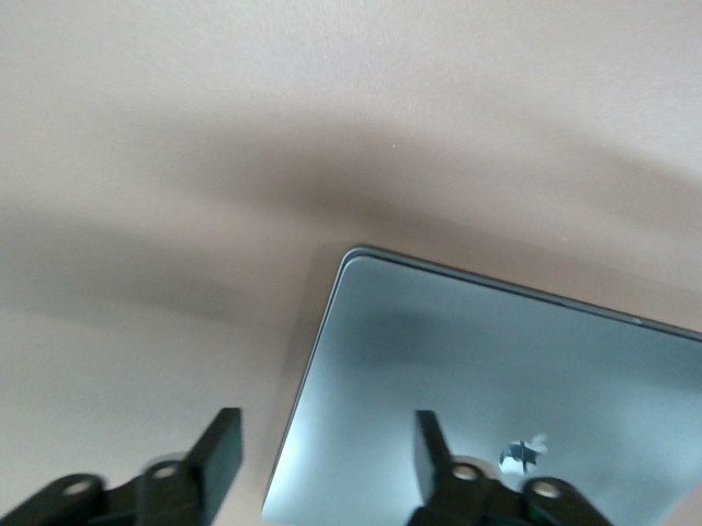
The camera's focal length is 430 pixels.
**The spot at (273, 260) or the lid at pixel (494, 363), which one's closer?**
spot at (273, 260)

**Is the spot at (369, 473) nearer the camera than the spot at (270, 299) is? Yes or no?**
No.

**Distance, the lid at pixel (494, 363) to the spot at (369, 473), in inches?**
4.4

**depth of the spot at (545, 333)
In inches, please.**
9.6

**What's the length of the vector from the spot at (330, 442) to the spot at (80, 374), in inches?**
5.8

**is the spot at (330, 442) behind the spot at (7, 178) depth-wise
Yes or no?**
Yes.

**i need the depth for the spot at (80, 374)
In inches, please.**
9.2

